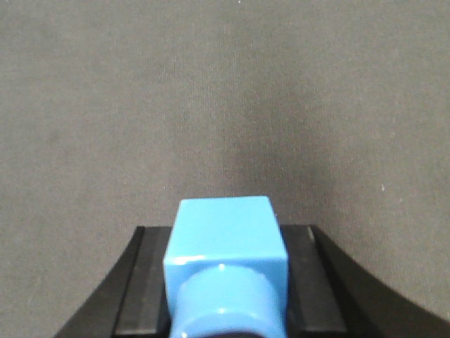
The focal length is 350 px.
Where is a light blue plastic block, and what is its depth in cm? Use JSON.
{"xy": [226, 258], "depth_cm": 8.2}
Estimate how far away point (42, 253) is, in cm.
32.6
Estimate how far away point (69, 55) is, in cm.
39.3
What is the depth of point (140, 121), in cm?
35.4
